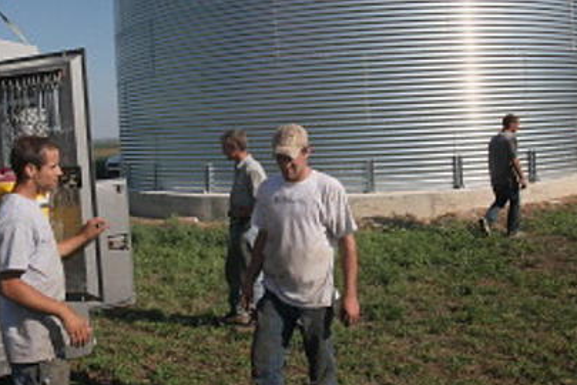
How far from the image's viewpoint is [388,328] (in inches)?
280

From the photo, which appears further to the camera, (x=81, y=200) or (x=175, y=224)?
(x=175, y=224)

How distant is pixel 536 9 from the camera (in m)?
15.7

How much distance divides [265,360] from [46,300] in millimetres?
1608

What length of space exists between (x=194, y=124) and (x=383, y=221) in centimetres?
457

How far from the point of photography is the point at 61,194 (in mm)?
4619

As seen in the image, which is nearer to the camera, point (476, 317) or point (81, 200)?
point (81, 200)

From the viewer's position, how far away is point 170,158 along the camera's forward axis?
16171 mm

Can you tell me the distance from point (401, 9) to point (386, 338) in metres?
9.01

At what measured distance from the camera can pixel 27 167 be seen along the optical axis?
3.53 m

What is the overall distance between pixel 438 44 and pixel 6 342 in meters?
12.3

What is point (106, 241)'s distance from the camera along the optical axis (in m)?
4.79

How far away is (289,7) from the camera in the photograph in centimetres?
1444

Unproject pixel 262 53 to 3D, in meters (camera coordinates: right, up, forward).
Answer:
(-0.54, 2.82, 14.66)

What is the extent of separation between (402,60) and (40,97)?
10670 millimetres

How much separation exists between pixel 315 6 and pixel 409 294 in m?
7.65

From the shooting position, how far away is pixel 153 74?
1641 centimetres

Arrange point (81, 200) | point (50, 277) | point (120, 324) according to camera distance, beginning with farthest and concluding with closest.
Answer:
point (120, 324) > point (81, 200) > point (50, 277)

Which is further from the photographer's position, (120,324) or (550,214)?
(550,214)

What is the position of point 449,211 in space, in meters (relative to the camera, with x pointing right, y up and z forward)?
(3.01, -0.33, 14.58)

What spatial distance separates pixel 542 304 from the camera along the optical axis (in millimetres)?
7953

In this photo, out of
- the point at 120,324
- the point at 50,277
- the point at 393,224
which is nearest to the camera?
the point at 50,277

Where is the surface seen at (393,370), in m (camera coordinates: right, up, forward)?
(0.80, -1.38, 6.04)
